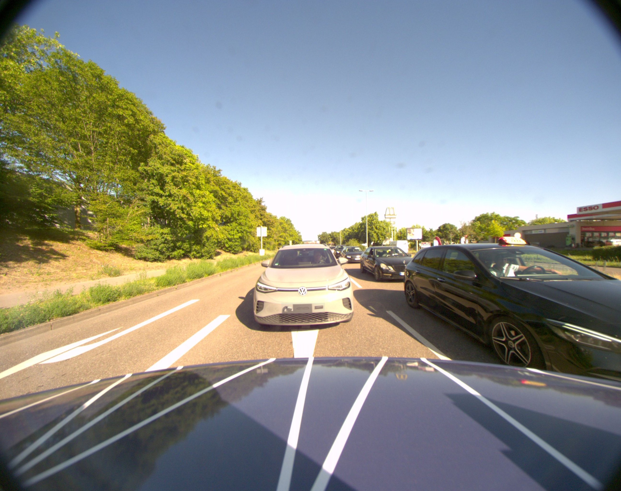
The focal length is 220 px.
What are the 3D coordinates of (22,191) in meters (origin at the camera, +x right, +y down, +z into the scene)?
(-12.56, -2.45, 9.47)

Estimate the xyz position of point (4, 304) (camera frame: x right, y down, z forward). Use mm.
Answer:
(-8604, 1588, 6106)

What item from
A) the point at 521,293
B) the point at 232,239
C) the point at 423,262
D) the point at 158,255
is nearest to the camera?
the point at 521,293

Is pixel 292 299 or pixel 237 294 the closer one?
pixel 292 299

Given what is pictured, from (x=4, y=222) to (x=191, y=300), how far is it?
11.0 m

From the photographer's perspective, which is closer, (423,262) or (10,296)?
(423,262)

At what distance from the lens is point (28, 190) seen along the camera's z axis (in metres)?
10.3

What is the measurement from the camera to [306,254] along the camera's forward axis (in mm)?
5370

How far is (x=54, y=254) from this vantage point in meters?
10.7

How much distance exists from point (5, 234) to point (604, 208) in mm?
51947

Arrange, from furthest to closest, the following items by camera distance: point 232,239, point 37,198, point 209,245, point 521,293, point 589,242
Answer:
1. point 589,242
2. point 232,239
3. point 209,245
4. point 37,198
5. point 521,293

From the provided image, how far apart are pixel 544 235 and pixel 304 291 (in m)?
55.2

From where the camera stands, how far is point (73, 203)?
36.0ft

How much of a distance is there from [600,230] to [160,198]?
195 feet

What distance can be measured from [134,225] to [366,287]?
59.9 ft

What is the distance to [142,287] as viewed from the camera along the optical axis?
738 centimetres

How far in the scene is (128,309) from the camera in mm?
6387

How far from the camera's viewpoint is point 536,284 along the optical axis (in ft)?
12.6

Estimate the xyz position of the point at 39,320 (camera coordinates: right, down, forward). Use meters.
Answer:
(-5.53, 1.47, 4.42)

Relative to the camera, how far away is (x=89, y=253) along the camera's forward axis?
1224 cm

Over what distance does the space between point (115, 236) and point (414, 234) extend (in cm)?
5423

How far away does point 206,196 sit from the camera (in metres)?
17.0

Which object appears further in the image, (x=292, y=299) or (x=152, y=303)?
(x=152, y=303)
